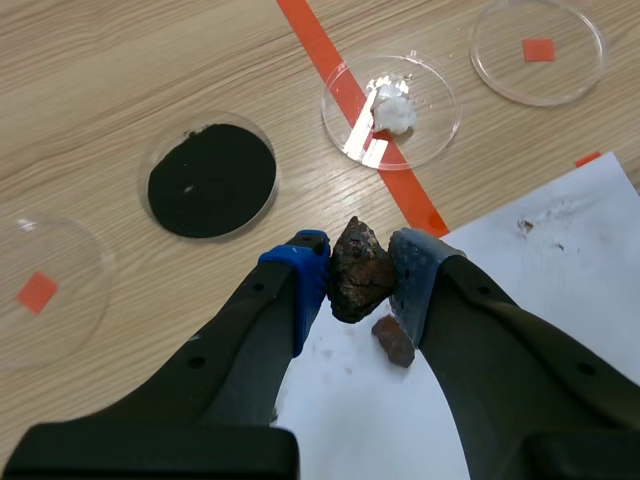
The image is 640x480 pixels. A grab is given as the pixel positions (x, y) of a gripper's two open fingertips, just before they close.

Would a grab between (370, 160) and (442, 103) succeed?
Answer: No

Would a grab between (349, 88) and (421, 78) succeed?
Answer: No

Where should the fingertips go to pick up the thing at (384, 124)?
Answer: [[355, 106], [432, 121]]

